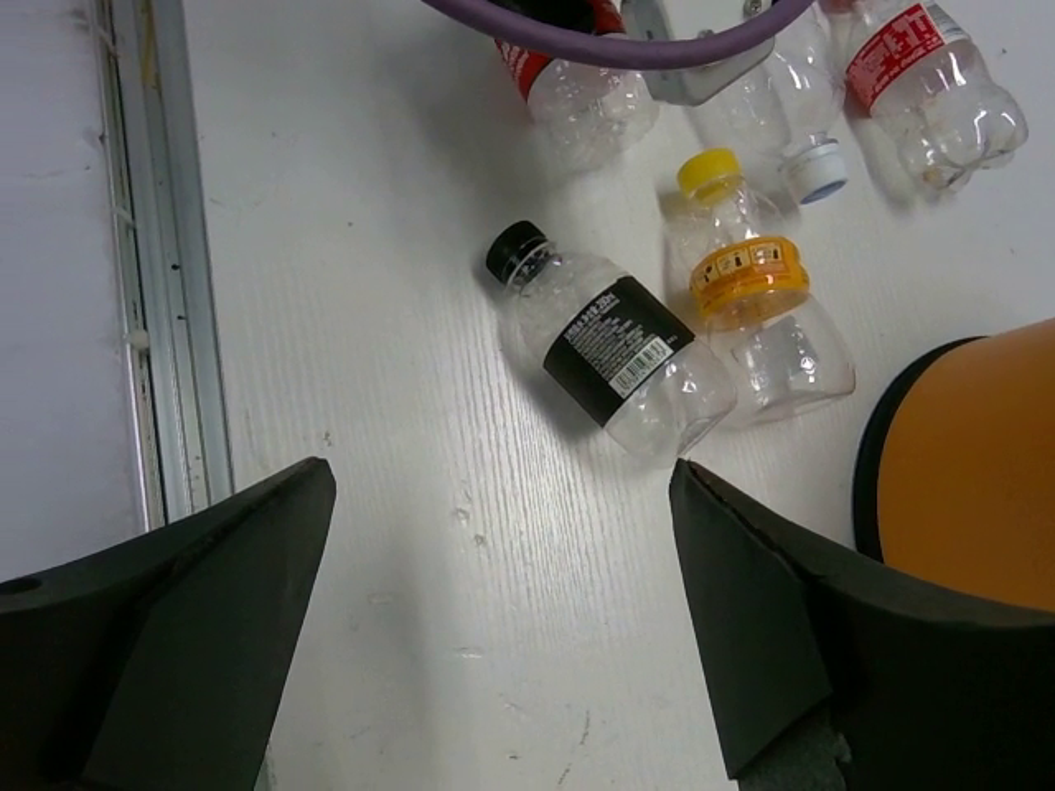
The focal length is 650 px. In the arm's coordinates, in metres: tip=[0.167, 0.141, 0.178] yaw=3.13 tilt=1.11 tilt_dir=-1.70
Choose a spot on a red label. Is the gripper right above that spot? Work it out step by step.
Red label: pixel (910, 37)
Where the gripper would land: (436, 512)
Offset right in the picture ≈ 0.256 m
Offset up in the picture ≈ 0.271 m
Picture right, in the arm's axes = (cos(yaw), sin(yaw)) = (cos(3.13), sin(3.13)) = (-1.000, 0.012)
Picture up, in the arm's axes = (-sin(yaw), cos(yaw)) = (-0.012, -1.000)
Move = offset right · picture right + offset up · picture up = 0.256 · (-1.000, 0.012) + 0.271 · (-0.012, -1.000) = (-0.259, -0.268) m
Goal = tip + move = (0.167, 0.141) + (-0.259, -0.268) = (-0.092, -0.127) m
Length of the move = √((-0.259)² + (-0.268)²) = 0.373 m
Lined up (within 0.02 m)? 0.373 ≥ 0.02, so no
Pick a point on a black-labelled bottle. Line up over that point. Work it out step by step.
Black-labelled bottle: pixel (602, 336)
Where the gripper would land: (436, 512)
Offset right in the picture ≈ 0.064 m
Offset up in the picture ≈ 0.074 m
Picture right, in the arm's axes = (cos(yaw), sin(yaw)) = (cos(3.13), sin(3.13)) = (-1.000, 0.012)
Picture up, in the arm's axes = (-sin(yaw), cos(yaw)) = (-0.012, -1.000)
Move = offset right · picture right + offset up · picture up = 0.064 · (-1.000, 0.012) + 0.074 · (-0.012, -1.000) = (-0.065, -0.073) m
Goal = tip + move = (0.167, 0.141) + (-0.065, -0.073) = (0.102, 0.068) m
Length of the move = √((-0.065)² + (-0.073)²) = 0.098 m
Already lined up (within 0.02 m)? 0.098 ≥ 0.02, so no
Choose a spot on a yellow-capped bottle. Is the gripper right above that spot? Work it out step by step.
Yellow-capped bottle: pixel (778, 341)
Where the gripper would land: (436, 512)
Offset right in the picture ≈ 0.161 m
Offset up in the picture ≈ 0.084 m
Picture right, in the arm's axes = (cos(yaw), sin(yaw)) = (cos(3.13), sin(3.13)) = (-1.000, 0.012)
Picture up, in the arm's axes = (-sin(yaw), cos(yaw)) = (-0.012, -1.000)
Move = offset right · picture right + offset up · picture up = 0.161 · (-1.000, 0.012) + 0.084 · (-0.012, -1.000) = (-0.162, -0.082) m
Goal = tip + move = (0.167, 0.141) + (-0.162, -0.082) = (0.005, 0.059) m
Length of the move = √((-0.162)² + (-0.082)²) = 0.182 m
Lined up (within 0.02 m)? 0.182 ≥ 0.02, so no
